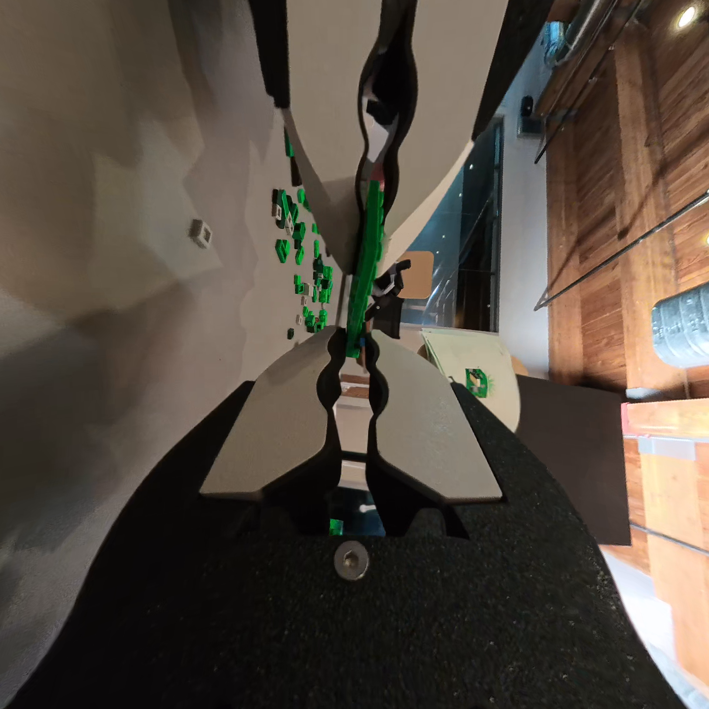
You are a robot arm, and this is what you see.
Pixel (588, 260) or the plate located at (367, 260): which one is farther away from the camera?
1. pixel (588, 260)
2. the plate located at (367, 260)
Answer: 1.
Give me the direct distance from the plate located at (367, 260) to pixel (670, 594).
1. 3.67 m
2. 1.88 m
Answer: 1.
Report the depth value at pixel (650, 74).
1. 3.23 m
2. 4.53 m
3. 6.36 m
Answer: 1.
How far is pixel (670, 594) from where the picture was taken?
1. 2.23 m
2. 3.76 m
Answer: 1.
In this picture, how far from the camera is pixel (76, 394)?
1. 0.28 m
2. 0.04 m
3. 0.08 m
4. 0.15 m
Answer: 3.
